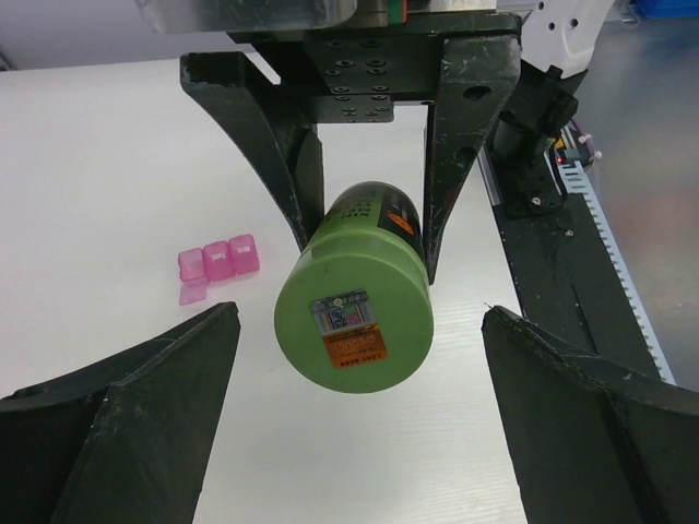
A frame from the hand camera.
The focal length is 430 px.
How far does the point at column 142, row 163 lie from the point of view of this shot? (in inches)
22.4

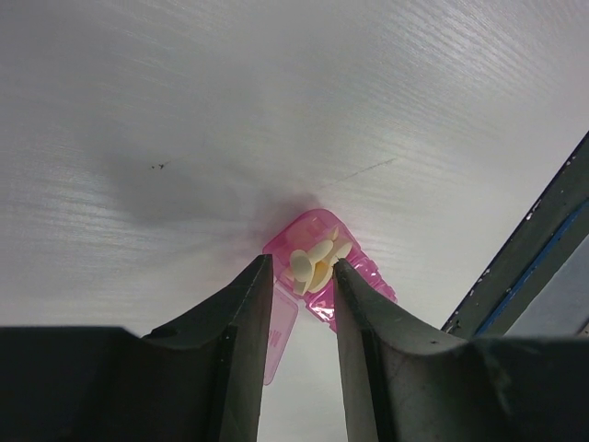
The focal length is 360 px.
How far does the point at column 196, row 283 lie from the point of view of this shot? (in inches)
6.6

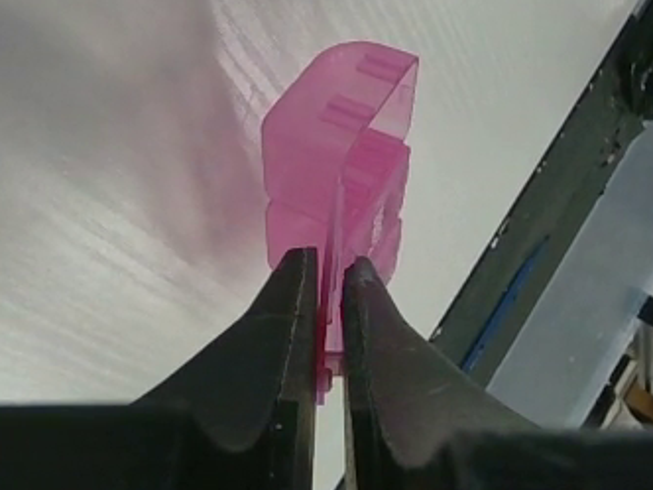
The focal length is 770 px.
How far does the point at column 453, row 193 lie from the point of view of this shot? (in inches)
13.1

